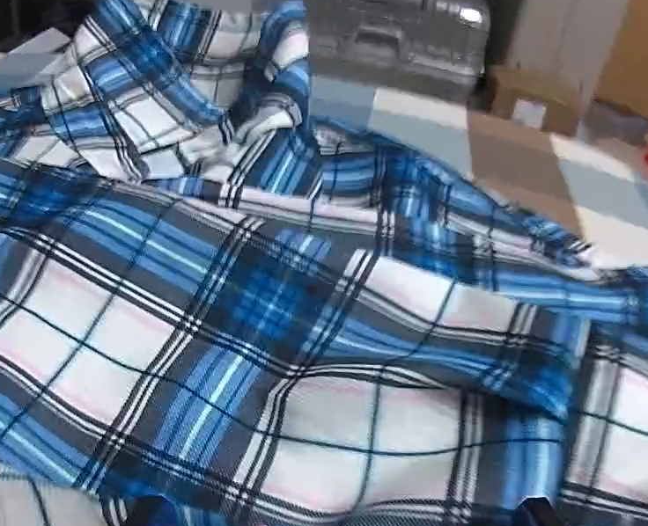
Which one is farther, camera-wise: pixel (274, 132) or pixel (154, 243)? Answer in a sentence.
Of pixel (274, 132) and pixel (154, 243), the more remote from the camera is pixel (274, 132).
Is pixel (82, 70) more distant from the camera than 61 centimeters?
No
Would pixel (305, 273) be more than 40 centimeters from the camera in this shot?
No
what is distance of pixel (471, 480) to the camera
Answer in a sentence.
Along the camera's viewing axis, pixel (471, 480) is 12.2 centimeters out.
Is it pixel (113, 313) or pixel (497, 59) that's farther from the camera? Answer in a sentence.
When pixel (113, 313) and pixel (497, 59) are compared by camera distance, the farther is pixel (497, 59).
